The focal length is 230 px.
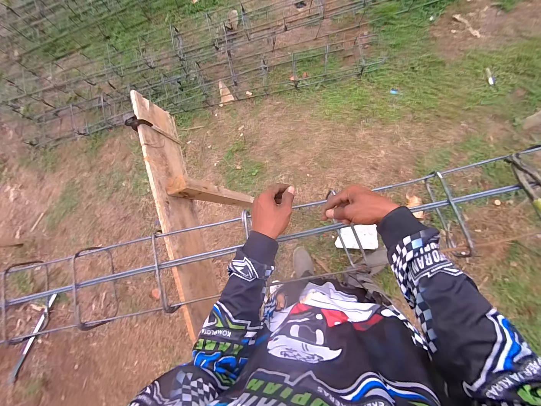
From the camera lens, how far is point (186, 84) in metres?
1.461

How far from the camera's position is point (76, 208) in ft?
4.910

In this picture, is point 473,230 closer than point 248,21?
Yes

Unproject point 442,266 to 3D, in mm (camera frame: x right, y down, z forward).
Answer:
(228, 84, 306)

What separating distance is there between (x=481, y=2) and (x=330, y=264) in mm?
1615

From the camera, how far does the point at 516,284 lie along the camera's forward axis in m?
1.142

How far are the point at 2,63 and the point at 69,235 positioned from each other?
1301 millimetres

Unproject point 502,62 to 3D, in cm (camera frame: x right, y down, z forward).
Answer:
(122.0, -73.9, 121.7)

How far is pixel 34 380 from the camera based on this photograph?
4.303ft

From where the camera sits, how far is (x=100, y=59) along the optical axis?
1.438m

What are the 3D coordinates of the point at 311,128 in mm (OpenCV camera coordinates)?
(240, -432, 1346)

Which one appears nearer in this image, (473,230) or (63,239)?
(473,230)

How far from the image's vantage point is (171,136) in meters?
0.715

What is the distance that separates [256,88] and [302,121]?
35.0 centimetres

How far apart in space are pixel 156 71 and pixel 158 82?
0.071 m

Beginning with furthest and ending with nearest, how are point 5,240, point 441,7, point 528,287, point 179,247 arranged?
1. point 5,240
2. point 441,7
3. point 528,287
4. point 179,247

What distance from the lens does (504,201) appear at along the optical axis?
116.6 centimetres

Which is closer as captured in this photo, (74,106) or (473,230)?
(473,230)

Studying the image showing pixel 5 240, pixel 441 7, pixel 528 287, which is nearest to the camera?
pixel 528 287

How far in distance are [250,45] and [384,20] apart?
0.779 meters

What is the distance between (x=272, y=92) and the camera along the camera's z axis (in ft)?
4.600

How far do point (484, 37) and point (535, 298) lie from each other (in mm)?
1363

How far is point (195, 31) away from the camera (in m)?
1.514
